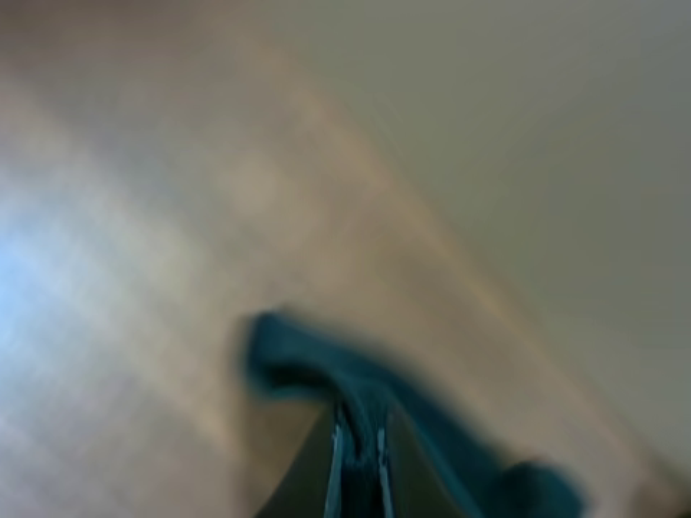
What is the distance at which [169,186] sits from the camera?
443mm

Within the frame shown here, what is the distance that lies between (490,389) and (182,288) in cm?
37.2

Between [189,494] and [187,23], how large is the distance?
474 millimetres

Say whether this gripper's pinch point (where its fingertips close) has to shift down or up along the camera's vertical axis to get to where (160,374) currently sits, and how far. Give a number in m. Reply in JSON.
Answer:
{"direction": "down", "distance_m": 0.059}

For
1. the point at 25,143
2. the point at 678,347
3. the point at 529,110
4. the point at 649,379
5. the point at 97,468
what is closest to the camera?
the point at 97,468

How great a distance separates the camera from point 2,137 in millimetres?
385

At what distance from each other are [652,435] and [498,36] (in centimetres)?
58.9

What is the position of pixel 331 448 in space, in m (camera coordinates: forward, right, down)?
(0.073, -0.002, 0.029)

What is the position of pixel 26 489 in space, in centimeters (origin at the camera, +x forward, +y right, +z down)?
(31.4, -21.0, 15.2)

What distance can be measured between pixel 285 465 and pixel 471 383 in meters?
0.246

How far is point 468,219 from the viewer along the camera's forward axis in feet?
1.912

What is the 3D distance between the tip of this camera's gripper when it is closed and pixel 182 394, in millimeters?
327

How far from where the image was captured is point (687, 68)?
355 mm

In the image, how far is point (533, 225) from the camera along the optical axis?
534 millimetres

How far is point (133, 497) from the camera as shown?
0.341 meters

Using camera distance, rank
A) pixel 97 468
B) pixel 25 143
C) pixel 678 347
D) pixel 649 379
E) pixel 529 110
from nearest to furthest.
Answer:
pixel 97 468 → pixel 25 143 → pixel 529 110 → pixel 678 347 → pixel 649 379

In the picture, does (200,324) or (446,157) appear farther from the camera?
(446,157)

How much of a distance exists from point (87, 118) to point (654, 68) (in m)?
0.488

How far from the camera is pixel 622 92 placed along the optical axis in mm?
393

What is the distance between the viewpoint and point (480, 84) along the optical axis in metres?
0.463

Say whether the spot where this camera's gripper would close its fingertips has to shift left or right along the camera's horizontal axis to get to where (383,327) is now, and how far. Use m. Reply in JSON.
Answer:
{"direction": "right", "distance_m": 0.039}

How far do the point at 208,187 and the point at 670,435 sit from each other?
685 millimetres

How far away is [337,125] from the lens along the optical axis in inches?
23.01

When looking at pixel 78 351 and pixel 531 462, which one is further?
pixel 531 462

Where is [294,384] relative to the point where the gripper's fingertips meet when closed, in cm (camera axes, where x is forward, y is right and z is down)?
(33.7, -5.0, 8.2)

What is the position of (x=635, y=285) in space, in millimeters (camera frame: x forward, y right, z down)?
(507, 325, 30)
